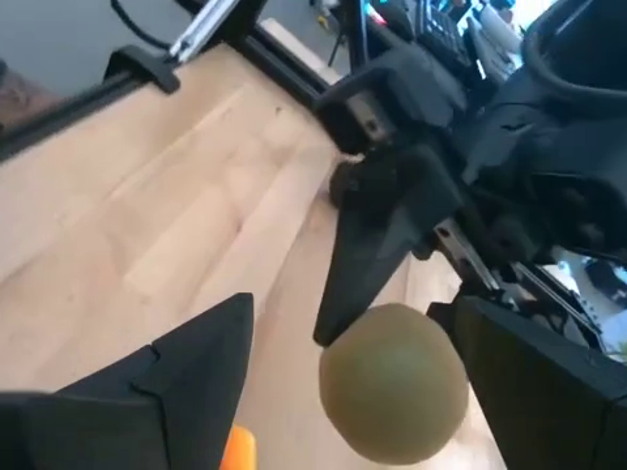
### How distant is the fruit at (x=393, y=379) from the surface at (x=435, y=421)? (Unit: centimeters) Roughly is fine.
Close to 2 cm.

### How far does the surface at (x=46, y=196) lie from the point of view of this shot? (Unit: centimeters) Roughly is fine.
The camera is 28 cm from the surface at (x=46, y=196).

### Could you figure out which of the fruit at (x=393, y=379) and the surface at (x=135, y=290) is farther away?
The surface at (x=135, y=290) is farther.

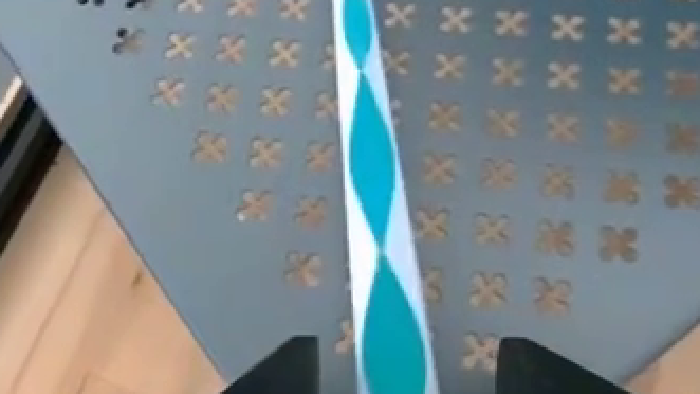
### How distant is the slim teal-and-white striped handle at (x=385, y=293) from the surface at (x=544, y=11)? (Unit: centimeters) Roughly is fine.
Close to 7 cm.

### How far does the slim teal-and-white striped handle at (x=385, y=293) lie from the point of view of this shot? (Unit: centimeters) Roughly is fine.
The camera is 11 cm from the slim teal-and-white striped handle at (x=385, y=293).

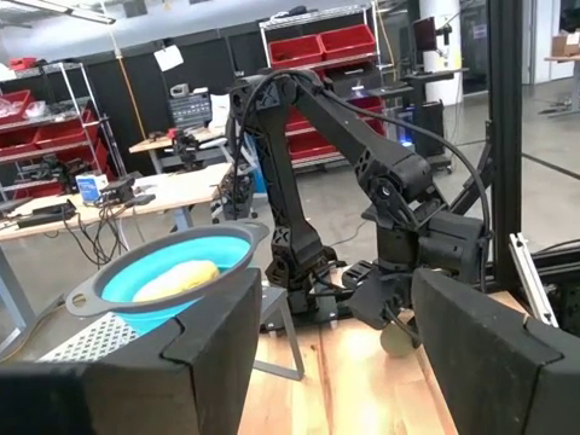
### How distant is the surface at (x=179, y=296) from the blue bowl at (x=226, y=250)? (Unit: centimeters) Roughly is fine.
Close to 17 cm.

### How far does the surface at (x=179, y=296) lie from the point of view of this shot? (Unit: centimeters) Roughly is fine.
The camera is 39 cm from the surface at (x=179, y=296).

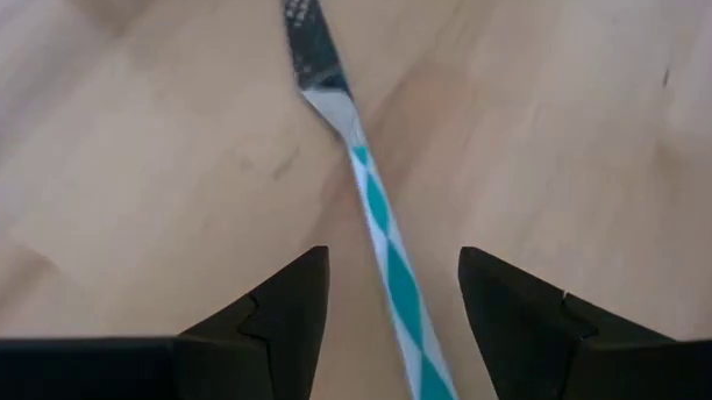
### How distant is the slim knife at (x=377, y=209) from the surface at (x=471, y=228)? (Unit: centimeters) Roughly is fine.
Close to 3 cm.

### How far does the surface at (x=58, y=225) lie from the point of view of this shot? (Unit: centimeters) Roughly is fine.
The camera is 13 cm from the surface at (x=58, y=225).

